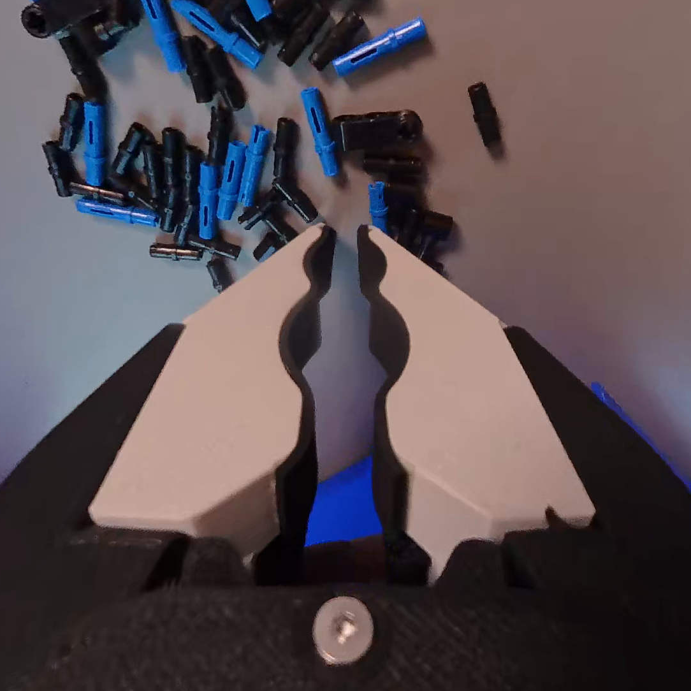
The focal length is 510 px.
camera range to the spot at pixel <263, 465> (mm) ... 73
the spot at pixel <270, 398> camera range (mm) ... 83
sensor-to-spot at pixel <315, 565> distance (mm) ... 199
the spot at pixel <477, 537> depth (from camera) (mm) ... 68
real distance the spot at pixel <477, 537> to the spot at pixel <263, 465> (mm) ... 29
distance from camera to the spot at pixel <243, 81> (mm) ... 128
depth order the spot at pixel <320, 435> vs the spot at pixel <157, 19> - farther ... spot at pixel <320, 435>
